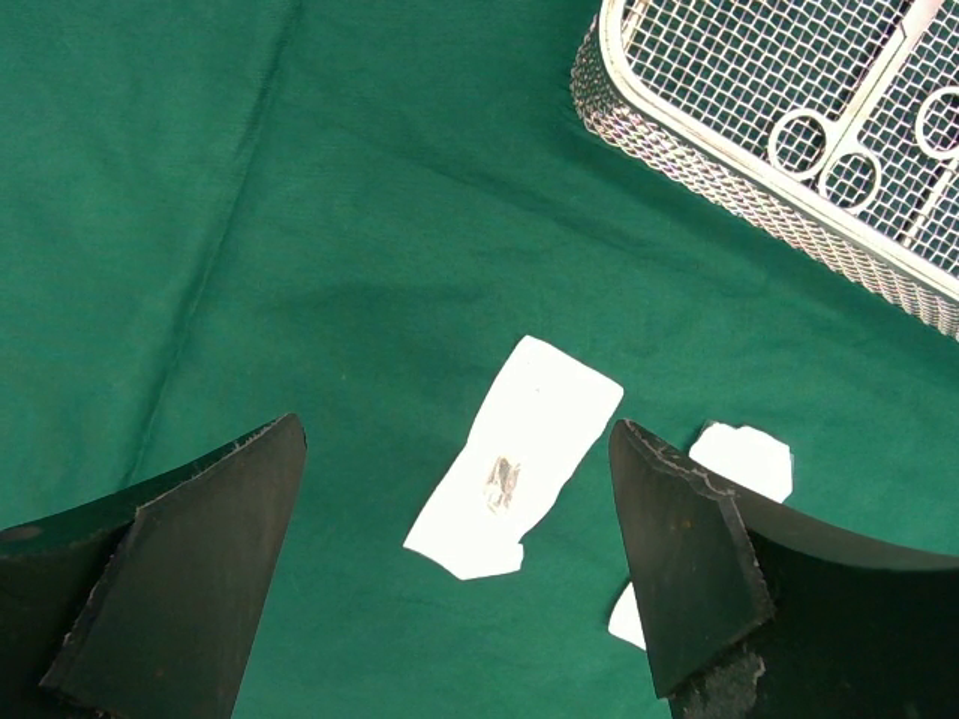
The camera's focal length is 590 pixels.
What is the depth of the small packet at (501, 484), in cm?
27.0
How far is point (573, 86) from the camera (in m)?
0.22
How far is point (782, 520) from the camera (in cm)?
8.3
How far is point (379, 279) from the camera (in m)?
0.24
